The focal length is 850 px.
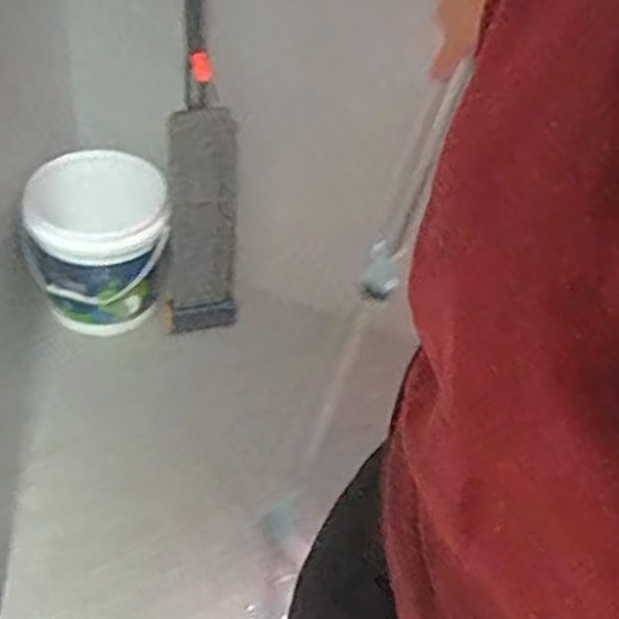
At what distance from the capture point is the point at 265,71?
1508 mm

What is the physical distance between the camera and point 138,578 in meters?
1.25

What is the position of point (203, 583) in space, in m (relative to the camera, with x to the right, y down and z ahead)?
(-0.162, 0.418, 1.249)

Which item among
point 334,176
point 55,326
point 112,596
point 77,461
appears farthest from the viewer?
point 334,176

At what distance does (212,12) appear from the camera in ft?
4.58

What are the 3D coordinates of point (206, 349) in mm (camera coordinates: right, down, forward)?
(-201, 79, 1629)

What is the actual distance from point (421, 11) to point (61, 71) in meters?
0.70

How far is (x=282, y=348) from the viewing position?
1660 mm

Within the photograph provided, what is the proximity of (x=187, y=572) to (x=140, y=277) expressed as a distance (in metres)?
0.56

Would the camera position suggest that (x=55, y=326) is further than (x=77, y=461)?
Yes

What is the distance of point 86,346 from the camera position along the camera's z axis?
157.2 cm

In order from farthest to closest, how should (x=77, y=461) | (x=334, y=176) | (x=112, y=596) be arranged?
(x=334, y=176)
(x=77, y=461)
(x=112, y=596)

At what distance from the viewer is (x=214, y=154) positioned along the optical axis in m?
1.48

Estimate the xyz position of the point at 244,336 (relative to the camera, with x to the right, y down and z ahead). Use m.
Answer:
(-0.131, 0.055, 1.658)

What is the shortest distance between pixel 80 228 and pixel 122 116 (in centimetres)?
39.5

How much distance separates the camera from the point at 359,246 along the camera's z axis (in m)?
1.77

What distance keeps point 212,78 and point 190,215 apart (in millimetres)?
239

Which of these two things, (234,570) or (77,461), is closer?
(234,570)

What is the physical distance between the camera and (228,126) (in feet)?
4.89

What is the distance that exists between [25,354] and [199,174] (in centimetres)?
45.7

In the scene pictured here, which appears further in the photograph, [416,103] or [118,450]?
[416,103]

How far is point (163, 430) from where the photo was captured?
150.5 cm

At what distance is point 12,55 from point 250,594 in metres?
0.95
